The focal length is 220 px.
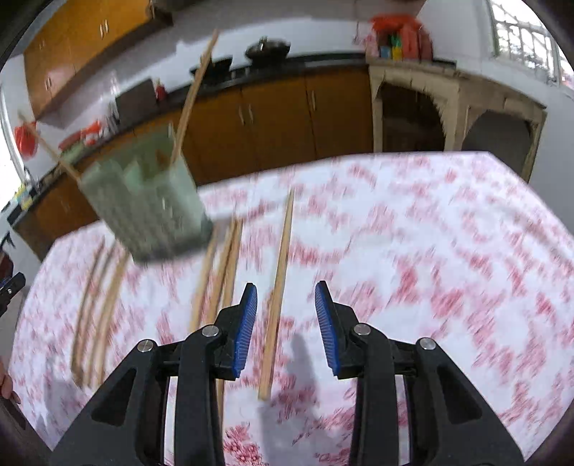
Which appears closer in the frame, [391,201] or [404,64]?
[391,201]

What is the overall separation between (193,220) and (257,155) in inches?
49.00

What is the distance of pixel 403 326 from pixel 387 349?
11.4cm

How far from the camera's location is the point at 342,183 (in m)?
0.316

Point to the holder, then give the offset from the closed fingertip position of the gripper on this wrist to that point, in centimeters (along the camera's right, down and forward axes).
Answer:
(150, 204), offset (-14.8, -6.7, 7.6)

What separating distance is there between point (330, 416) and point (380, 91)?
4.647 feet

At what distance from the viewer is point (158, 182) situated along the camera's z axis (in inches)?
7.60

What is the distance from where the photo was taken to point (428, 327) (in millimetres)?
147

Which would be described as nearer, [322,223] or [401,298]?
[401,298]

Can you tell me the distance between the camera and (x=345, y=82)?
3.543 ft

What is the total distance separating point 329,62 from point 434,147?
3.113 ft

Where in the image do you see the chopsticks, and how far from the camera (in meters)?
(278, 297), 0.197 meters

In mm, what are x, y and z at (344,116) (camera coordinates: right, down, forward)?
(371, -743, 1241)

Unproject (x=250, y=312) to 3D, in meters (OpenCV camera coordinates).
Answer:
(-0.018, 0.039, 0.102)

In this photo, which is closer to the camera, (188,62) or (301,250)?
(301,250)

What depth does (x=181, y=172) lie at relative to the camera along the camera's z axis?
220 millimetres

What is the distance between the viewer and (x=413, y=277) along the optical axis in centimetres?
18.5

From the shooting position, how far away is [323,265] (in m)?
0.217

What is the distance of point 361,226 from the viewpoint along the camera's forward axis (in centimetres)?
24.8
